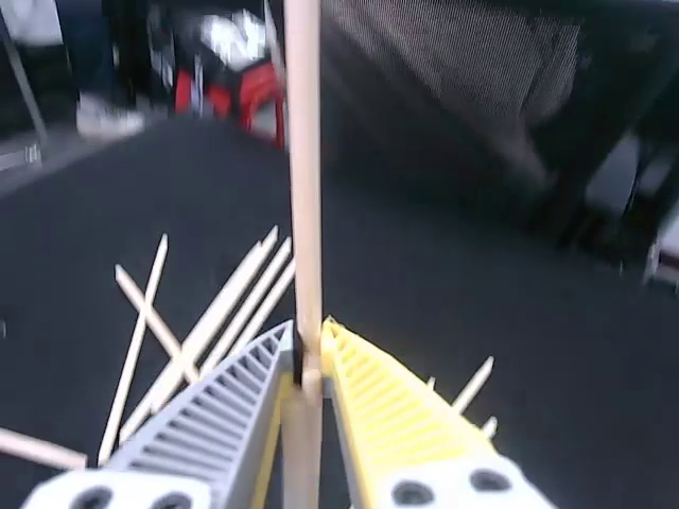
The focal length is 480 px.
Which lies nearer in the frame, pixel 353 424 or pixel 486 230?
pixel 353 424

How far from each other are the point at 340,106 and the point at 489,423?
0.377m

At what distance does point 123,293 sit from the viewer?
38.0cm

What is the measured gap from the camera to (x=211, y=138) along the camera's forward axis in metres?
0.574

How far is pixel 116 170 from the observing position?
0.504 m

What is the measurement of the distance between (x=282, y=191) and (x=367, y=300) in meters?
0.170

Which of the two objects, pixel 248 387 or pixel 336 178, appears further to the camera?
pixel 336 178

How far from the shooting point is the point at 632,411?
1.144ft

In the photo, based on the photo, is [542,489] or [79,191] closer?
[542,489]

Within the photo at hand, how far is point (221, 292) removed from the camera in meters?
0.390

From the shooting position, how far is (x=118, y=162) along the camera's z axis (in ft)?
1.689

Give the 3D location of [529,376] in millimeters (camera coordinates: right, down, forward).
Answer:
(151, 96, 361)

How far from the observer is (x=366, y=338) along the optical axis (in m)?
0.371

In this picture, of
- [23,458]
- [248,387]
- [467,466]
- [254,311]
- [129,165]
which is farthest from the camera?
[129,165]

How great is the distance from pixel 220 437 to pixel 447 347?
312 mm

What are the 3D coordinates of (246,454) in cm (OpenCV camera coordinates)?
(-1.4, 3.6, 8.4)

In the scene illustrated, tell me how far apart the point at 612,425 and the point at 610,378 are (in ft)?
0.143

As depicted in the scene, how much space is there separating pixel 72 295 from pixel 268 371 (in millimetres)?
323

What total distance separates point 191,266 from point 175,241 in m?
0.037

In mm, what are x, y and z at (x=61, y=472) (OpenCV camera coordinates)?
(-152, 128, 275)

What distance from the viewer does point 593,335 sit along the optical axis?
1.318 feet

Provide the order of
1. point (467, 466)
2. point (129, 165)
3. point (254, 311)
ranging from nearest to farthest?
point (467, 466) → point (254, 311) → point (129, 165)

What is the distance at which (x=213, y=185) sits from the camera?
50.3 cm
